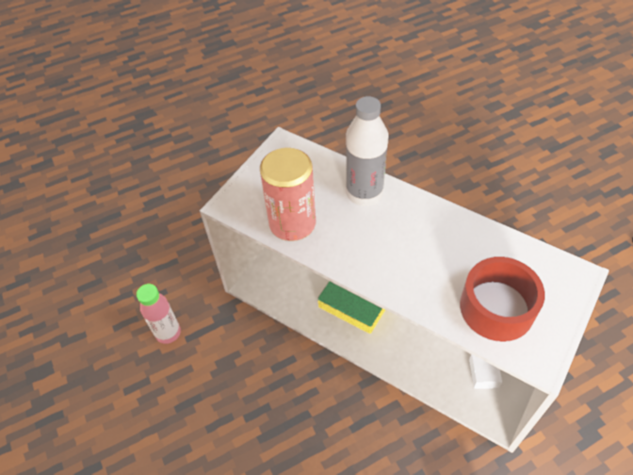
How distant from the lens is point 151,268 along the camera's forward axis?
1073 millimetres

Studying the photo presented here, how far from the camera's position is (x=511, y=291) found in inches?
29.81

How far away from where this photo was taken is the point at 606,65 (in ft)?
4.434

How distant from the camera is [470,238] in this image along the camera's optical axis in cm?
80.8

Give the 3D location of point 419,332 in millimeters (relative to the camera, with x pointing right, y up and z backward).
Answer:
(170, -155, -969)

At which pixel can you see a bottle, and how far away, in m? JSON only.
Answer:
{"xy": [365, 154], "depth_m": 0.762}

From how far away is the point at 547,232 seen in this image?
1.085 meters

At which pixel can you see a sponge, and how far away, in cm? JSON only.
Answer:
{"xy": [349, 307], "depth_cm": 96.7}

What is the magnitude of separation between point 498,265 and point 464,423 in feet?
0.931

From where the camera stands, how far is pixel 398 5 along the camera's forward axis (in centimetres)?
151.7

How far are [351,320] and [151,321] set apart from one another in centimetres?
31.7

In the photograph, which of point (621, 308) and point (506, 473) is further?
point (621, 308)

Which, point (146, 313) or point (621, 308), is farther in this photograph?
point (621, 308)

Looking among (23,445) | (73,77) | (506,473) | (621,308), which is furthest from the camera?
(73,77)

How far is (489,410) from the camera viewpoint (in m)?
0.889

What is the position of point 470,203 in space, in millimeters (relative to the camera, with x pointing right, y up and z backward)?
(296, 66, -1132)

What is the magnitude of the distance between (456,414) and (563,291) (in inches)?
10.26

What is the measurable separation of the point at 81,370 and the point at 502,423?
0.664 meters

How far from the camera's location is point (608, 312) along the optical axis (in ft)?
3.230
